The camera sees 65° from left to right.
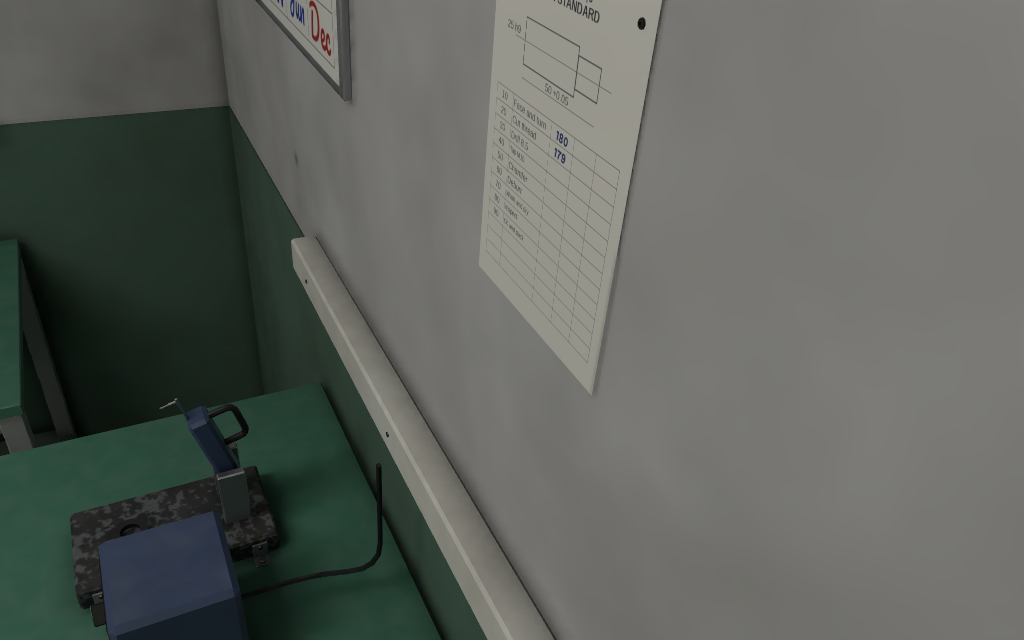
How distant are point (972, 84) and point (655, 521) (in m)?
0.368

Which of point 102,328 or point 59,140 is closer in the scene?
point 59,140

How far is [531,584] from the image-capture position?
82.1cm

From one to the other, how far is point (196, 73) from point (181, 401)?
99.6cm

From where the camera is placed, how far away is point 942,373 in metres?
0.345

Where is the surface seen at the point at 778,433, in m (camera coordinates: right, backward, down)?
(0.148, -0.445, 0.063)

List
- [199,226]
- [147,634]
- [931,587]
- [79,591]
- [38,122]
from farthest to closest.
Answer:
[199,226]
[38,122]
[79,591]
[147,634]
[931,587]

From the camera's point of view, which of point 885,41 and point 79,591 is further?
point 79,591

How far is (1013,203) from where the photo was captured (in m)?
0.303

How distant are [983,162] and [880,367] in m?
0.105

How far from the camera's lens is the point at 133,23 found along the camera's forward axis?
181.2 cm

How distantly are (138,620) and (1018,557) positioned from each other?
930 mm

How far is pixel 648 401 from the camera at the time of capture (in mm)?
557

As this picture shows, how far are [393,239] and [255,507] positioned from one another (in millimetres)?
536

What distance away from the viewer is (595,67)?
531mm

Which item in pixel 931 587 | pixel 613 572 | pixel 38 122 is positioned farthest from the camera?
pixel 38 122

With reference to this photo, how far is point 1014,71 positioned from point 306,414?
1368 mm

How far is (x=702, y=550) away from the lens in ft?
1.751

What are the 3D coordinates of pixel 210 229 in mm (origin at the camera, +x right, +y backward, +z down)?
(-814, -2157, -244)

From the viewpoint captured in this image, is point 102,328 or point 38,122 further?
point 102,328

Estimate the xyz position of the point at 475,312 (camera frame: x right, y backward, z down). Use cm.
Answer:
(-3.7, -81.1, -0.8)

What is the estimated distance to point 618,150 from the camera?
1.726 feet

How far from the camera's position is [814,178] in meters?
0.386
